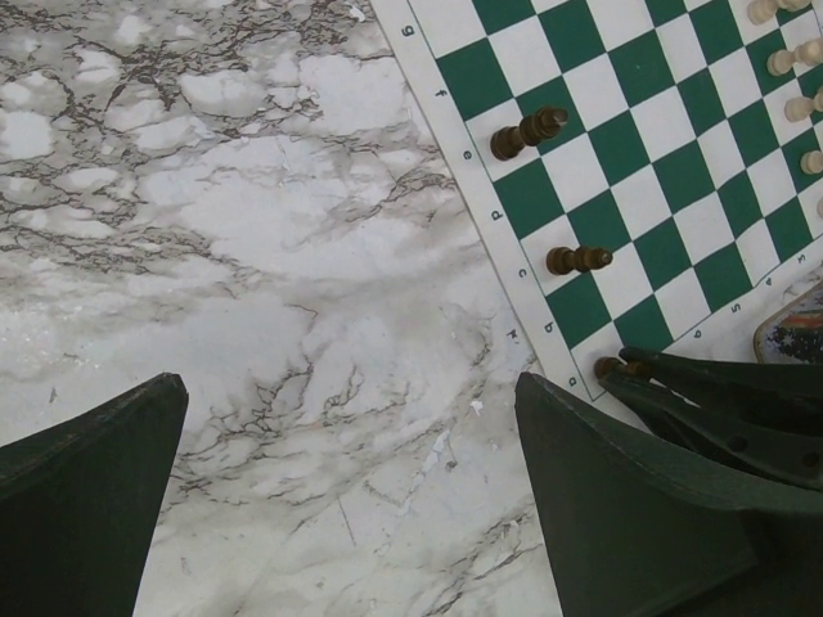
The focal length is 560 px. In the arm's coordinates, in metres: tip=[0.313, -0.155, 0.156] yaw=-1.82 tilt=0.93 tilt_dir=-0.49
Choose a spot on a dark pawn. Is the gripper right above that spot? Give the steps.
Dark pawn: pixel (542, 125)
Going straight down, the gripper lands at: (272, 357)
Offset right in the picture ≈ 0.124 m
Offset up in the picture ≈ 0.115 m
Picture right, in the arm's axes = (cos(yaw), sin(yaw)) = (cos(-1.82), sin(-1.82)) = (-0.247, -0.969)
Picture up, in the arm's axes = (-sin(yaw), cos(yaw)) = (0.969, -0.247)
Move = offset right * picture right + offset up * picture up = 0.124 * (-0.247, -0.969) + 0.115 * (0.969, -0.247) = (0.081, -0.149) m
Target = tip + move = (0.313, -0.155) + (0.081, -0.149) = (0.394, -0.304) m
Length of the move = sqrt(0.081^2 + (-0.149)^2) = 0.170 m
Lined up (within 0.02 m)? 0.170 >= 0.02, so no
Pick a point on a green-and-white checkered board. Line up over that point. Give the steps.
Green-and-white checkered board: pixel (668, 180)
Going straight down, the gripper lands at: (272, 357)
Offset right in the picture ≈ 0.252 m
Offset up in the picture ≈ 0.109 m
Picture right, in the arm's axes = (cos(yaw), sin(yaw)) = (cos(-1.82), sin(-1.82)) = (-0.247, -0.969)
Picture up, in the arm's axes = (-sin(yaw), cos(yaw)) = (0.969, -0.247)
Move = offset right * picture right + offset up * picture up = 0.252 * (-0.247, -0.969) + 0.109 * (0.969, -0.247) = (0.043, -0.271) m
Target = tip + move = (0.313, -0.155) + (0.043, -0.271) = (0.356, -0.426) m
Length of the move = sqrt(0.043^2 + (-0.271)^2) = 0.274 m
Lined up before the move (within 0.02 m)? 0.274 >= 0.02, so no
